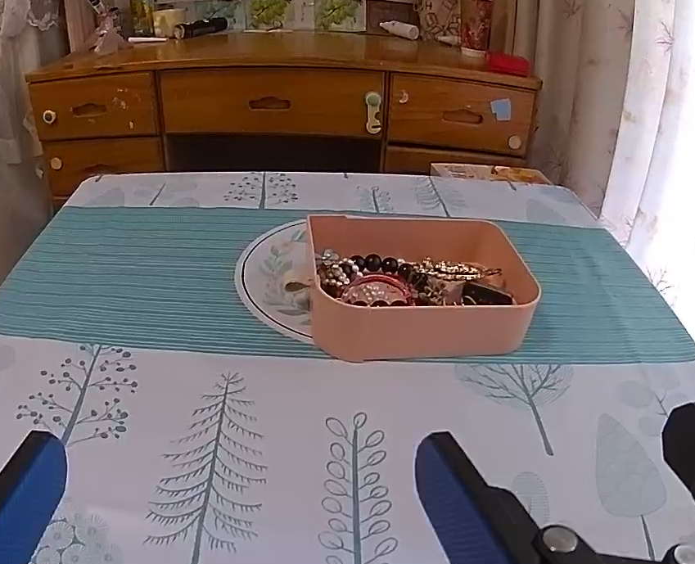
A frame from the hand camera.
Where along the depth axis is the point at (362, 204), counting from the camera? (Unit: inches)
22.2 inches
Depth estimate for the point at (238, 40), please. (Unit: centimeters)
119.5 centimeters
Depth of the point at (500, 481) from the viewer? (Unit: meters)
0.280 meters
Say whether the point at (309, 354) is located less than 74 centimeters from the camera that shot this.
yes
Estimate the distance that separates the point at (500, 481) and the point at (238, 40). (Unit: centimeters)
124.1 centimeters
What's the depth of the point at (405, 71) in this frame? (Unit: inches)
38.7 inches
